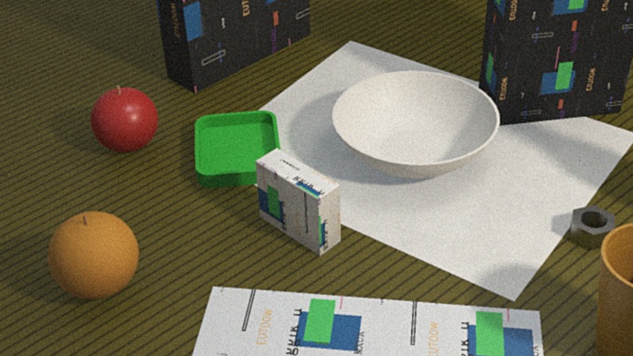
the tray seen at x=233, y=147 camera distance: 99.6 centimeters
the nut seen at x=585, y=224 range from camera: 87.9 centimeters
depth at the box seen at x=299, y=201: 84.0 centimeters
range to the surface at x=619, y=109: 102.9 centimeters
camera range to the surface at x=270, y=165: 85.5 centimeters
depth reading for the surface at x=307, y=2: 116.5 centimeters
